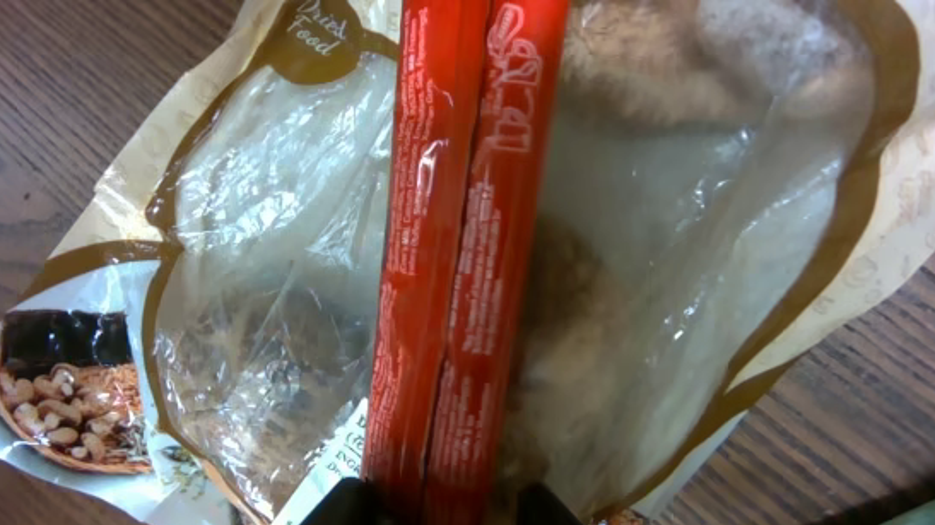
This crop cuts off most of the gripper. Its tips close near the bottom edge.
Side offset from my fingertips to the packet located at (759, 187), in millimeters? Answer in JSON. Count right as positive. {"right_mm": 48}
how far in front of the tool tip is the packet located at (759, 187), along the approach
(in millimeters) Answer in JSON. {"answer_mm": 13}
image from the wrist: is it up or down to get on the packet located at (759, 187)
Answer in JSON. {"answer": "up"}
